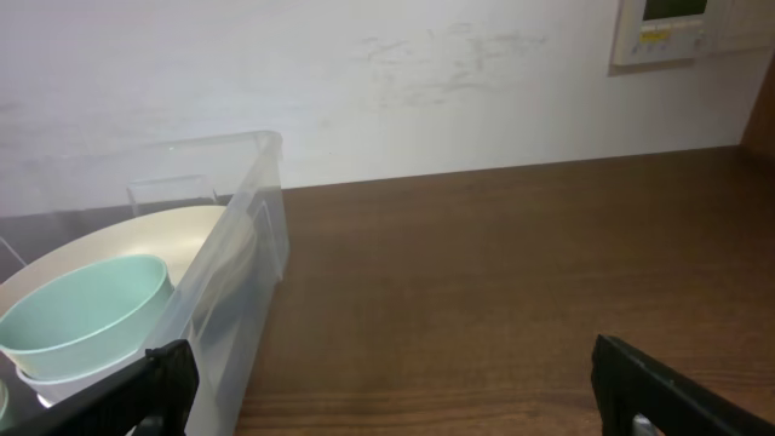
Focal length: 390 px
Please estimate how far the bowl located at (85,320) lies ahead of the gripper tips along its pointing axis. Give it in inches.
Close to 4.3 in.
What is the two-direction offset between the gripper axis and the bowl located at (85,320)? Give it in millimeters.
Move the gripper 175 mm to the left and 78 mm down.
